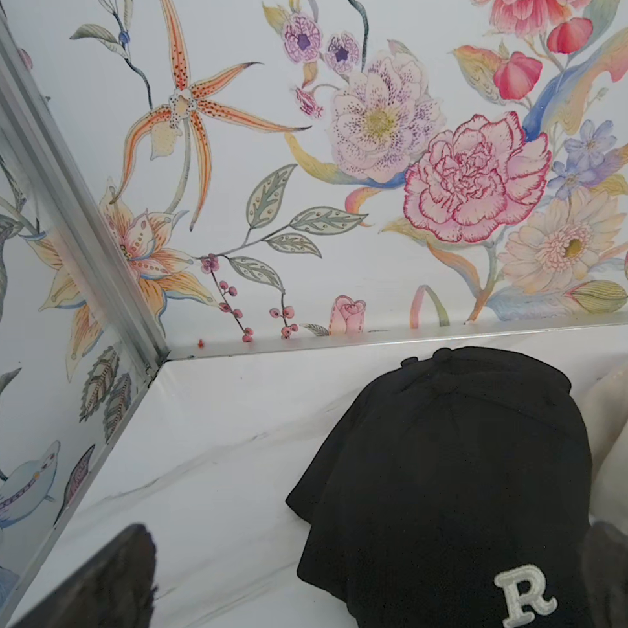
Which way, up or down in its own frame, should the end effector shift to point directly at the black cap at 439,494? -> down
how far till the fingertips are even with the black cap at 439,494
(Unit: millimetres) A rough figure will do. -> 107
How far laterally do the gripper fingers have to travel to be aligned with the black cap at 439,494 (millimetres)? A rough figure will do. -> 37 to the right
